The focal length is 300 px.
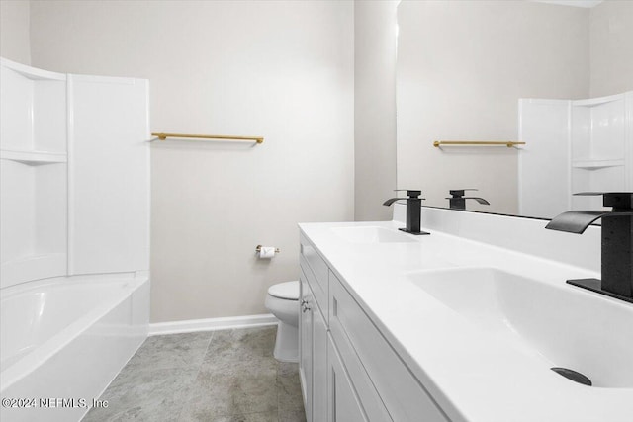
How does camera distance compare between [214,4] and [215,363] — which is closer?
[215,363]

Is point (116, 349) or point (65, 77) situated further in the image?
point (65, 77)

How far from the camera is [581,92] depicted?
2.35 feet

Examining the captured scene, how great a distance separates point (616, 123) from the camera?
65 centimetres

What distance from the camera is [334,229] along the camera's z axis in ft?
4.46

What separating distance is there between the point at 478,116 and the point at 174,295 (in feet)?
7.19

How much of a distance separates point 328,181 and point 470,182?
52.7 inches

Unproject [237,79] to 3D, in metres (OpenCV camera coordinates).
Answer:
(-0.59, -0.98, 2.22)

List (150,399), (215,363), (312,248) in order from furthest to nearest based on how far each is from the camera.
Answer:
(215,363) → (150,399) → (312,248)

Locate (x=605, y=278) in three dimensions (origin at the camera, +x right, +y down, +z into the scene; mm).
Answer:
(509, 118, 524)

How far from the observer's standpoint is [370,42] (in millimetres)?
1990

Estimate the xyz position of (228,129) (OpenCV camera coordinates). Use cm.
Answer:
(-65, -60, 222)

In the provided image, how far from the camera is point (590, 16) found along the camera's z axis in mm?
690

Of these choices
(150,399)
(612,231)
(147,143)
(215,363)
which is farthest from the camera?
(147,143)

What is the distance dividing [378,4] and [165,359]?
2.55 metres

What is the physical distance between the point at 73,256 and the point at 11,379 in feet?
4.12

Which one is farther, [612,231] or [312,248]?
[312,248]

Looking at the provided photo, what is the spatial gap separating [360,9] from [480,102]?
1605 mm

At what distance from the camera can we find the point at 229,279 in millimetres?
2260

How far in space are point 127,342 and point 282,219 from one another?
4.11ft

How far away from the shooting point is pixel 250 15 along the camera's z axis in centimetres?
222

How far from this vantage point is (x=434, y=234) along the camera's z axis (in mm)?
1197

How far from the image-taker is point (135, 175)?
2104mm
